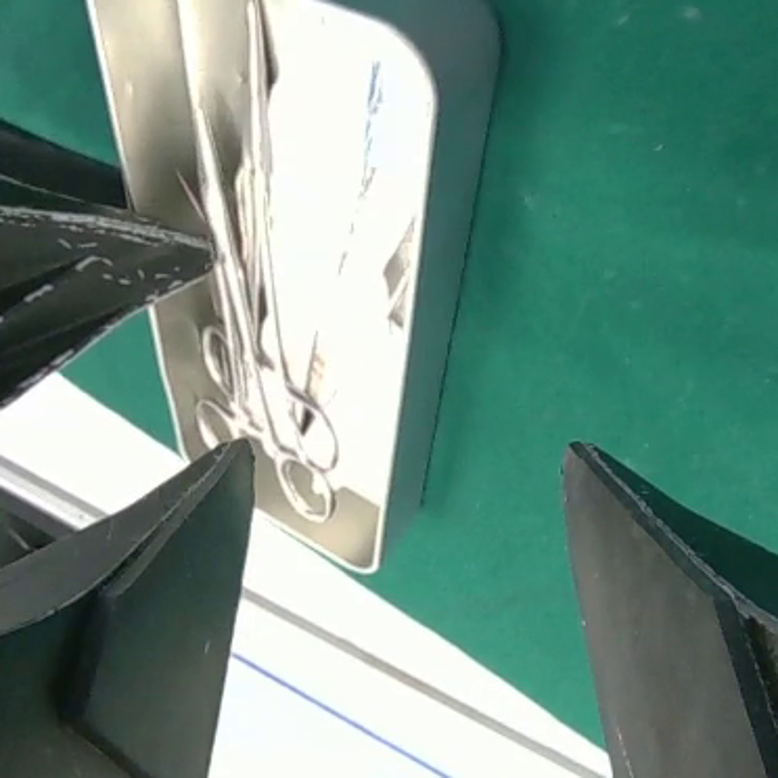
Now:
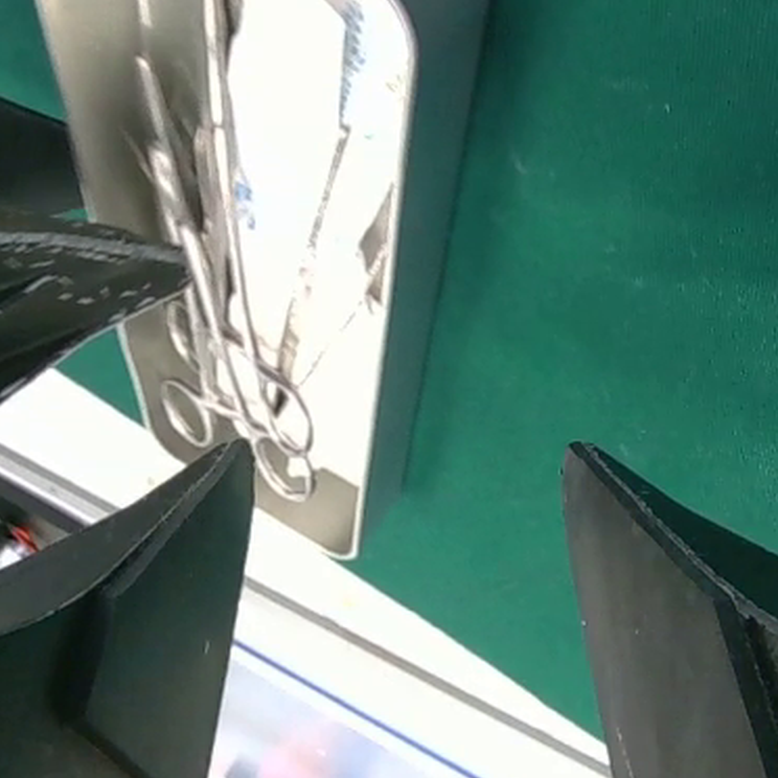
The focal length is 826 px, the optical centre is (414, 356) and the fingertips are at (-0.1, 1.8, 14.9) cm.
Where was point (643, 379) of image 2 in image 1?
[644, 394]
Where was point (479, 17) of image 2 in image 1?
[491, 70]
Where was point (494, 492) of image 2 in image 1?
[508, 508]
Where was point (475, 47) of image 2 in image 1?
[488, 95]
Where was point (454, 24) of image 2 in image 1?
[469, 74]
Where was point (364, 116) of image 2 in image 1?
[388, 158]
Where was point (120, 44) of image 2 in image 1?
[172, 97]
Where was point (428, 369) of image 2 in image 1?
[445, 391]
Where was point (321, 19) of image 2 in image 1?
[350, 74]
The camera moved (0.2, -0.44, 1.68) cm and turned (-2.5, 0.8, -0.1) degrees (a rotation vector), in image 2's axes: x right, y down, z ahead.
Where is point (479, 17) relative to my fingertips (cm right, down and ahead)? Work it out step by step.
In image 1: (491, 70)
Lens distortion: small
With the camera's turn undone = (491, 70) rotated by (2.5, -0.8, 0.1) degrees = (481, 29)
Parallax in y = 29 - 17 = 12 px
Pixels from centre = 29 - 356 = -327 px
Depth = (focal length * move down - pixels from centre * move ahead) / parallax = (826 * (-0.44) - (-327) * 1.68) / 12 = (-363.44 - (-549.36)) / 12 = 185.92 / 12 = 15.5 cm
Right of the camera = (x - centre x) * depth / focal length = (479 - 414) * 15.5 / 826 = 1.2 cm
Down from the camera = (y - centre y) * depth / focal length = (17 - 356) * 15.5 / 826 = -6.4 cm
Offset = (right, down, depth) - fingertips = (1.2, -6.4, 15.5) - (-0.1, 1.8, 14.9) = (1.3, -8.2, 0.6) cm
Between the fingers? no
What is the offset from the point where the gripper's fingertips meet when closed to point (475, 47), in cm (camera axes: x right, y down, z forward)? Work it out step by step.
In image 1: (488, 95)
Lens distortion: small
With the camera's turn undone = (488, 95) rotated by (2.5, -0.8, 0.1) degrees = (478, 55)
Parallax in y = 55 - 47 = 8 px, too small to triangulate
Depth ≈ 14.9 cm
Right of the camera = (x - centre x) * depth / focal length = (475 - 414) * 14.9 / 826 = 1.1 cm
Down from the camera = (y - centre y) * depth / focal length = (47 - 356) * 14.9 / 826 = -5.6 cm
Offset = (right, down, depth) - fingertips = (1.1, -5.6, 14.9) - (-0.1, 1.8, 14.9) = (1.2, -7.4, 0.0) cm
Between the fingers? no
